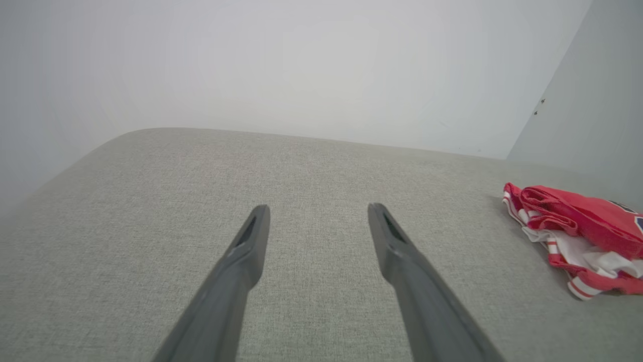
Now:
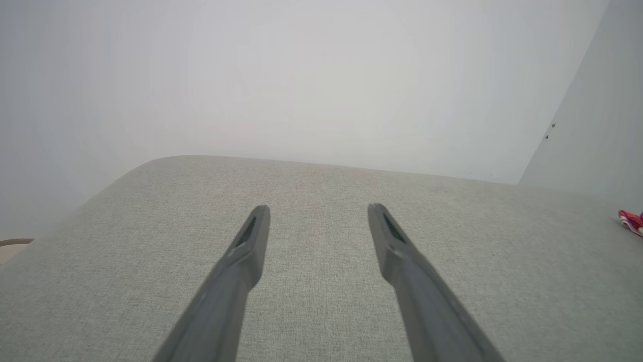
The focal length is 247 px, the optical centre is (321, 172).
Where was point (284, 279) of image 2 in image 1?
[268, 252]
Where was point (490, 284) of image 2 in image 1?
[477, 255]
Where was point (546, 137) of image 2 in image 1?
[535, 113]
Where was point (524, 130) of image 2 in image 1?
[513, 106]
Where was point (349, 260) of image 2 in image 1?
[336, 232]
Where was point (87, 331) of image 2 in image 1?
[54, 310]
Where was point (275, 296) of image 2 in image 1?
hidden
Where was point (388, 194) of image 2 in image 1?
[376, 167]
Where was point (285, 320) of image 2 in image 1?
[268, 293]
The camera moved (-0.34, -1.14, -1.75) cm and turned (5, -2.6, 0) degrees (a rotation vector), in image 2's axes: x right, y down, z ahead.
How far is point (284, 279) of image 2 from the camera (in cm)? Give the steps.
Match in image 1: (268, 252)
Lens distortion: small
With the camera's turn undone = (268, 252) rotated by (-5, 2.6, 0) degrees = (278, 276)
Parallax in x = 278 - 284 = -6 px, too small to triangulate
Estimated depth ≈ 25.1 cm
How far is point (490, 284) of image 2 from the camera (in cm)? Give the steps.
Match in image 1: (477, 255)
Lens distortion: small
With the camera's turn undone = (477, 255) rotated by (-5, 2.6, 0) degrees = (499, 283)
Parallax in x = 499 - 490 = 9 px, too small to triangulate
Estimated depth ≈ 26.7 cm
